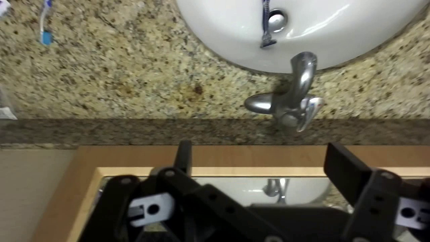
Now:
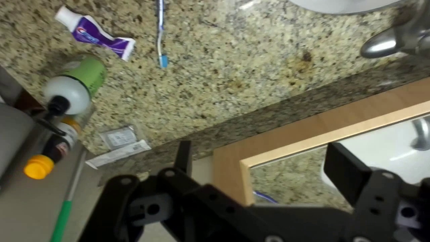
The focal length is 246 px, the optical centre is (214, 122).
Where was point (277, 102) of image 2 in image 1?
[163, 119]
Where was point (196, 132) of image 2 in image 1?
[74, 119]
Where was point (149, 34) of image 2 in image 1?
[33, 3]
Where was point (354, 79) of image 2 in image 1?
[233, 123]
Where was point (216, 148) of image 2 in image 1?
[83, 145]
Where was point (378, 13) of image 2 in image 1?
[265, 77]
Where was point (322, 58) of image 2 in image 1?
[212, 96]
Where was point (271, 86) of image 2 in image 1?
[161, 103]
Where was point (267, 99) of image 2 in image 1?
[154, 113]
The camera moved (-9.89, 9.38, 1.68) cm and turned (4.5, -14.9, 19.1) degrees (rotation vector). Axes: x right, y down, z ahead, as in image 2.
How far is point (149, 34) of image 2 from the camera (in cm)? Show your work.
Same point in image 1: (33, 3)
Lens distortion: small
Corrected for the turn = (33, 3) rotated by (-4.5, 14.9, -19.1) degrees = (99, 86)
Shift in y = 86 - 34 = 52 px
Pixels from centre = 86 - 122 = -36 px
Depth = (focal length * move down - pixels from centre * move ahead) / shift = (246 * 9.38 - (-36) * 1.68) / 52 = (2307.48 - (-60.48)) / 52 = 2367.96 / 52 = 45.5 cm
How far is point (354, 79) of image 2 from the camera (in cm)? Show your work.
Same point in image 1: (233, 123)
Lens distortion: small
Corrected for the turn = (233, 123) rotated by (-4.5, 14.9, -19.1) degrees = (302, 125)
Shift in x = 302 - 354 = -52 px
Pixels from centre = 302 - 214 = 88 px
Depth = (focal length * move right - pixels from centre * move ahead) / shift = (246 * (-9.89) - 88 * 1.68) / (-52) = (-2432.94 - 147.84) / (-52) = -2580.78 / (-52) = 49.6 cm
